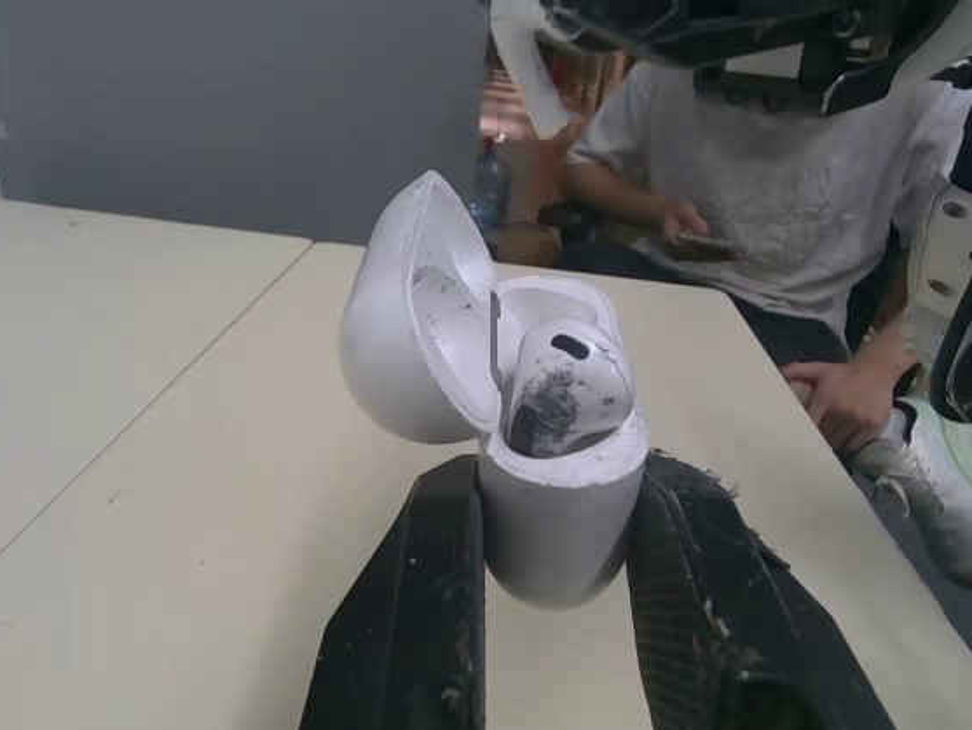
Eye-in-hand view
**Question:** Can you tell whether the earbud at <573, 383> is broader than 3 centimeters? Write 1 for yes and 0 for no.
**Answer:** 0

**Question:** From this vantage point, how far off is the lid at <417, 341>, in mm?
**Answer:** 72 millimeters

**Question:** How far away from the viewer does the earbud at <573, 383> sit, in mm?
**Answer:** 76 millimeters

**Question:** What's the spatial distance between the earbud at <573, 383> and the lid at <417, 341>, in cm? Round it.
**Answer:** 2 centimeters

